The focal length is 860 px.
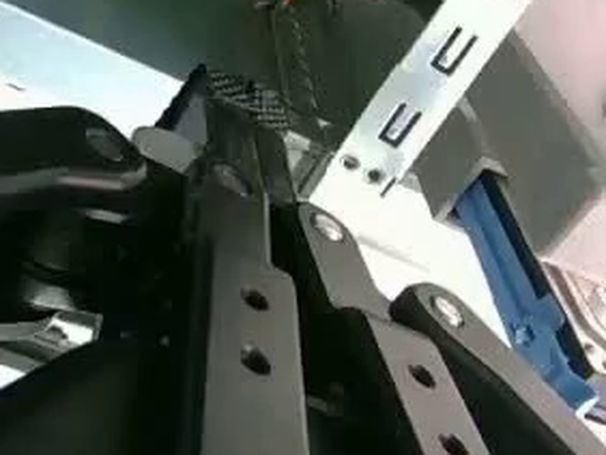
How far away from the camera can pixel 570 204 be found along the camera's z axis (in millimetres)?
269

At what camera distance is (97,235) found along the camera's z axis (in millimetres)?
108

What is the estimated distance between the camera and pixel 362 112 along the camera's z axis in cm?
21.1

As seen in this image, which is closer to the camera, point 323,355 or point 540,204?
point 323,355

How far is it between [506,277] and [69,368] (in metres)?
0.272

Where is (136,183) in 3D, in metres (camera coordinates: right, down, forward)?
(-0.022, -0.006, 0.109)

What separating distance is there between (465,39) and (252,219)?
0.101m

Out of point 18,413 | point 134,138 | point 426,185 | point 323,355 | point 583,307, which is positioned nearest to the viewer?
point 18,413

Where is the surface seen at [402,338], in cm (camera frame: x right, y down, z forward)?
(1.1, 1.3, 10.4)

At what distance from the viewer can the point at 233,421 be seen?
0.075 meters

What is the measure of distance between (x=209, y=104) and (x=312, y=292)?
0.174 ft

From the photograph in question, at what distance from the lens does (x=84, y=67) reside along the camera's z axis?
0.208 metres

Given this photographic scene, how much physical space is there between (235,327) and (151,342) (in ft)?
0.036

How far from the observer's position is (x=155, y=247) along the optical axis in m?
0.113

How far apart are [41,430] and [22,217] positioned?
35mm

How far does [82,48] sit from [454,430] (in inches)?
5.82

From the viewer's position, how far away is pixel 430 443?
3.39 inches

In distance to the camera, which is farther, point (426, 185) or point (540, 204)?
point (426, 185)

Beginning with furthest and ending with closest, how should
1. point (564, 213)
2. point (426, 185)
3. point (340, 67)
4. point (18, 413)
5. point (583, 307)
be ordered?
point (426, 185), point (583, 307), point (564, 213), point (340, 67), point (18, 413)

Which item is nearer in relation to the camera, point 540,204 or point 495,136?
point 540,204

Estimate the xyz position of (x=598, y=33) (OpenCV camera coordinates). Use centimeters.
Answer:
(12.5, -8.4, 38.3)

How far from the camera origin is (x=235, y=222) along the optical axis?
112 millimetres

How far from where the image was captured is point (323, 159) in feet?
0.719
